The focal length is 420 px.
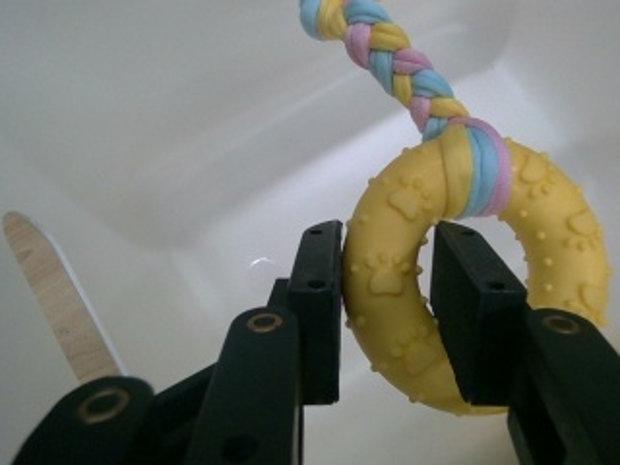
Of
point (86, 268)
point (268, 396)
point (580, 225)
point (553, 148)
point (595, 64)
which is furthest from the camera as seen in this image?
point (553, 148)

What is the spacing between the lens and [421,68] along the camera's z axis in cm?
9.7

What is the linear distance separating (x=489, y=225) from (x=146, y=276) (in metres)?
0.193

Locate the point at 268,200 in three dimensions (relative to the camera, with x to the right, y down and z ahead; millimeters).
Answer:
(-23, -18, 240)

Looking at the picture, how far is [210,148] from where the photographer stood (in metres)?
0.235

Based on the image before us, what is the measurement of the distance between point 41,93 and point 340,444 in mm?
201

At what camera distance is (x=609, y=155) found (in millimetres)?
220

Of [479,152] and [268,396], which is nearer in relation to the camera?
[268,396]

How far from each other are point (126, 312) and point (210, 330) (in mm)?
46

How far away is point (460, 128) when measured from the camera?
8.7cm

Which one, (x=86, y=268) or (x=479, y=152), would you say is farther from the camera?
(x=86, y=268)

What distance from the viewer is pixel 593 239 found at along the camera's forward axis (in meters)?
0.084

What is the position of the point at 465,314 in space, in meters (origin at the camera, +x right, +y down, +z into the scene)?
(0.029, 0.016, 0.077)

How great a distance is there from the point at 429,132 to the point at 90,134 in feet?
0.476

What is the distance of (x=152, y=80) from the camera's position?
18.1 centimetres

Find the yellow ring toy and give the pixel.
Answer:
[402, 291]

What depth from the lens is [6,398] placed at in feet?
0.309

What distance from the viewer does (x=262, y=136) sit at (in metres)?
0.243
